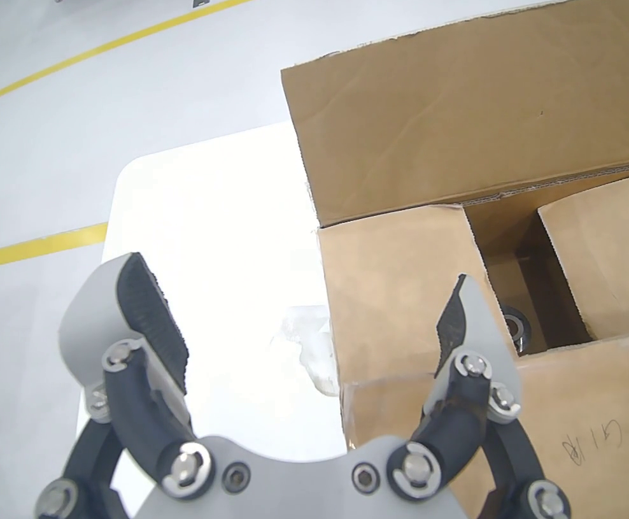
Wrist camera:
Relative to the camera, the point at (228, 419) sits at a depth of 37.4 cm.
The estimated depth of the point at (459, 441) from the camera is 6.7 cm.
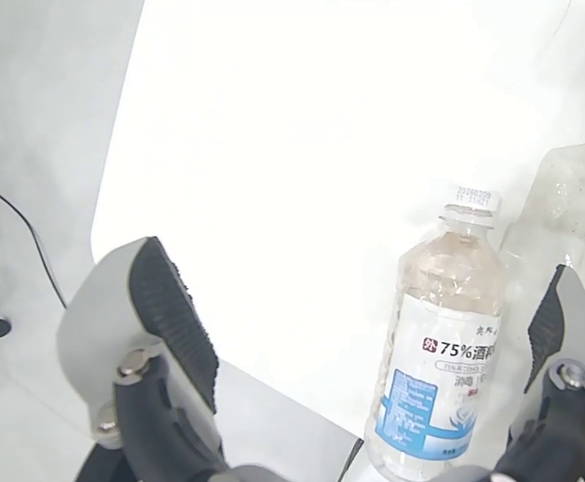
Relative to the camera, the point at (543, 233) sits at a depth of 21.2 cm.
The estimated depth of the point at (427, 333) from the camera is 18.9 cm.
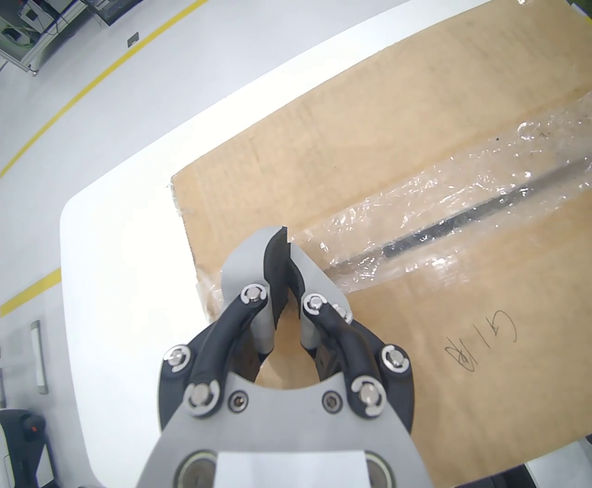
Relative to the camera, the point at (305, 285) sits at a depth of 10.1 cm.
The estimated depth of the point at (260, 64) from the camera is 116.2 cm.
